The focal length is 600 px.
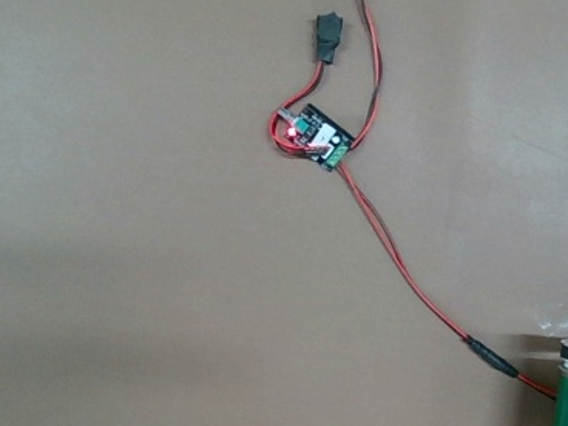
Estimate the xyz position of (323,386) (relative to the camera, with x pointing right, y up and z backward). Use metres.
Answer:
(0.035, -0.155, -0.520)

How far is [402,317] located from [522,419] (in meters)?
0.151

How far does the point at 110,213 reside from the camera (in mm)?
517

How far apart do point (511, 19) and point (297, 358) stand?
34.5 centimetres

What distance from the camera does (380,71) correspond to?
509mm

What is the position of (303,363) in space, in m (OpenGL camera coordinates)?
(0.017, -0.133, -0.520)

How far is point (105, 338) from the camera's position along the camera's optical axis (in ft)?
1.710

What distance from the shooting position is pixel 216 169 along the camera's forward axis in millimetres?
515

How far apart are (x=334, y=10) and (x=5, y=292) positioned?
36.3 cm

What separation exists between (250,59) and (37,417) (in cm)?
35.7

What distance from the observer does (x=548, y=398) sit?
518 mm

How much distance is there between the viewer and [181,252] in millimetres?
518

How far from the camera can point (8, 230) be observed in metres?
0.519

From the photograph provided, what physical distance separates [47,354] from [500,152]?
428 mm

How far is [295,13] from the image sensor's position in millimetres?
509

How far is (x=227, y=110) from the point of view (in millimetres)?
513

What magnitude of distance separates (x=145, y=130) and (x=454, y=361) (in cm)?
33.3

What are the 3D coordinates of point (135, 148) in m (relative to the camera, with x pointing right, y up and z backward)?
(-0.122, 0.052, -0.515)
